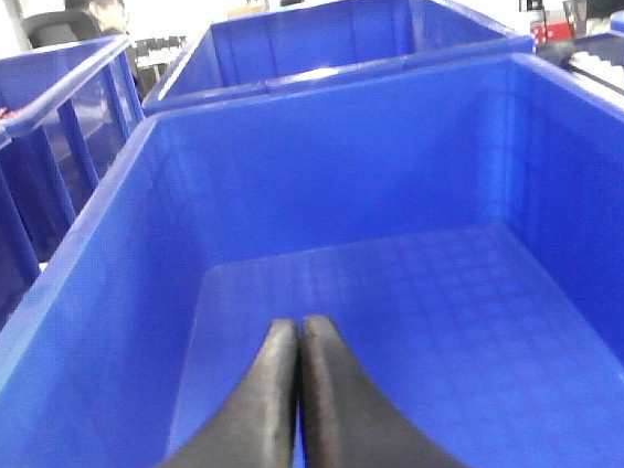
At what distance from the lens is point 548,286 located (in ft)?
1.440

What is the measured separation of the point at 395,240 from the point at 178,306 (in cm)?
22.1

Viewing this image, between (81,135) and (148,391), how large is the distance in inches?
17.72

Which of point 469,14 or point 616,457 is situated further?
point 469,14

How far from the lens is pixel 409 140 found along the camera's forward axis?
488mm

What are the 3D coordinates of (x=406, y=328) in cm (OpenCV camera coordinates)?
(7.4, 7.3, 42.6)

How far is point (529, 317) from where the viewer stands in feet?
1.362

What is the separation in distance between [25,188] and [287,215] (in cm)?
29.7

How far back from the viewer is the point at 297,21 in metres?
0.864

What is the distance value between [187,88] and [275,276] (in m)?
0.246

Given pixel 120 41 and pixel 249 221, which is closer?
pixel 249 221

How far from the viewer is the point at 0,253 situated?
492 mm

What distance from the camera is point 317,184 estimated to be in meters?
0.504

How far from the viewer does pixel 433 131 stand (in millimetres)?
485

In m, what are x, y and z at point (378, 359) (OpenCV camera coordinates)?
(0.048, 0.092, 0.402)

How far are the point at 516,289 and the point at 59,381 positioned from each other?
0.343 m

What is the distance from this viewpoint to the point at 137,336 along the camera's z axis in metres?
0.344

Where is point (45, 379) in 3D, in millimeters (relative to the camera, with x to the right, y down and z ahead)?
(-116, 64, 238)

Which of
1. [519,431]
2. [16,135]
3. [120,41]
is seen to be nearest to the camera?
[519,431]

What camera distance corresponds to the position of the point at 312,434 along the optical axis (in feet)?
0.320

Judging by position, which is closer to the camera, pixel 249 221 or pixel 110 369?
pixel 110 369

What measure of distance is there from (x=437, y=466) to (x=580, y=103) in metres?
0.355

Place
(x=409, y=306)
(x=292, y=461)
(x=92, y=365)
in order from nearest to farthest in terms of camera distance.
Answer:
(x=292, y=461)
(x=92, y=365)
(x=409, y=306)
